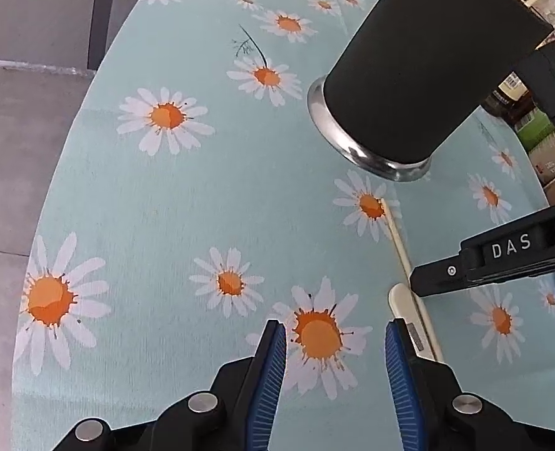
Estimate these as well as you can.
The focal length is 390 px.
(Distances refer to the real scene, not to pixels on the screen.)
What is the direct line distance between the spot at [450, 205] and the spot at [524, 444]? Reply in plain English. -> Straight-line distance, the spot at [450, 205] to the spot at [524, 444]: 10.3 inches.
Would you say the spot at [219, 91] is behind the spot at [435, 388], depth-wise, from the camera's view? (Y/N) -> Y
Give me the range from the camera to the spot at [524, 444]. Reply in plain English. -> The estimated depth of the spot at [524, 444] from the camera is 2.4 inches.
Please report the distance between the lens and the spot at [74, 212]. Reply in plain English. -> The spot at [74, 212] appears at a camera distance of 7.1 inches.
